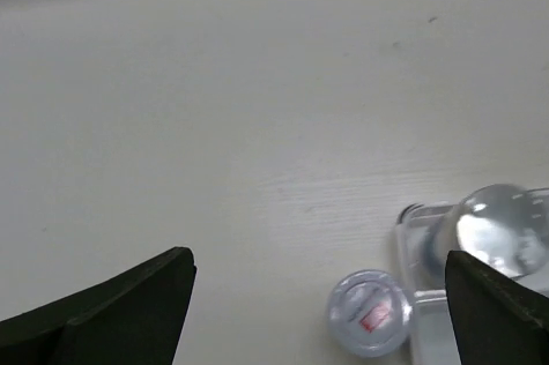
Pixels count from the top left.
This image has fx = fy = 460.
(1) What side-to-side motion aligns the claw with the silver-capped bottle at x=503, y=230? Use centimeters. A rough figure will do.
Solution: About 10 centimeters to the right, I think.
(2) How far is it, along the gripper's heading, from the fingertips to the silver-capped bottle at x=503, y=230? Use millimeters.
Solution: I'd say 76 millimeters.
